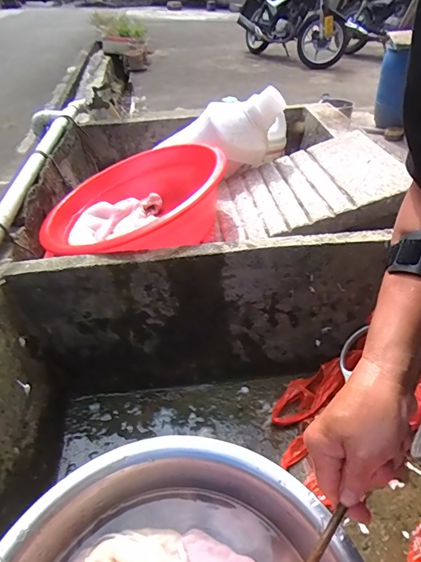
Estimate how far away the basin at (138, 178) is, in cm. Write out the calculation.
Edges: (41, 225), (216, 206)
Real size ≈ 29.8 cm
Size in pixels = √((216 - 41)² + (225 - 206)²) = 176 px
Focal length ≈ 390 px
Distance = focal length × real size / size in pixels = 390 × 29.8 / 176 = 66.0 cm
